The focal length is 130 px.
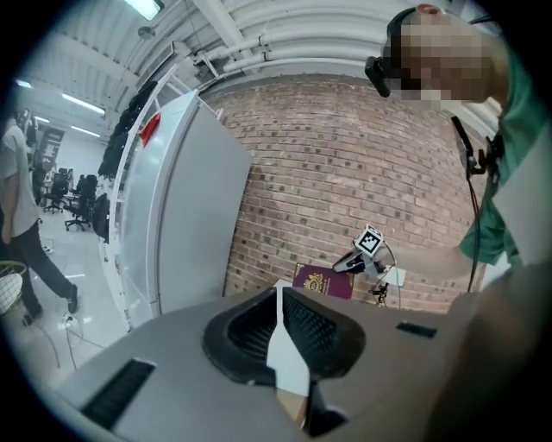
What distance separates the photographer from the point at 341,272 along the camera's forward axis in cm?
41.8

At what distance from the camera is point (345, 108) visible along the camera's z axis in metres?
0.724

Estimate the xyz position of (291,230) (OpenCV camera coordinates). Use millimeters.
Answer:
(92, 66, 809)

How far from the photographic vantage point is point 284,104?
0.868 meters

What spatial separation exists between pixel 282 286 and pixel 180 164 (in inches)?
31.27

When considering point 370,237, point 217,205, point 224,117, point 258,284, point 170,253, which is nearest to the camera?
point 370,237

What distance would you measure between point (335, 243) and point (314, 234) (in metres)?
0.139

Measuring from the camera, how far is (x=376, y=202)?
0.664 meters

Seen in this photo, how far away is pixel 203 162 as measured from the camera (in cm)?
49.6

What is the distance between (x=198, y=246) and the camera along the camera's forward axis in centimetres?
58.0

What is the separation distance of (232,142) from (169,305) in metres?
0.867

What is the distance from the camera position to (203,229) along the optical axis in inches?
23.11

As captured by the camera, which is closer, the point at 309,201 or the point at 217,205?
the point at 217,205

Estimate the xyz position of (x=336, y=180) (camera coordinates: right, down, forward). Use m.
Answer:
(0.371, -0.244, 0.740)

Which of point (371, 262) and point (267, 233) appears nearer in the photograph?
point (371, 262)

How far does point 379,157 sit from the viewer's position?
657 mm

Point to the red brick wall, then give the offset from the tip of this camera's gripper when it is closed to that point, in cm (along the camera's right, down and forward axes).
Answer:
[346,172], offset (42.4, -35.3, 61.4)

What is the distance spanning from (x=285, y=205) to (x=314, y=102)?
869 mm
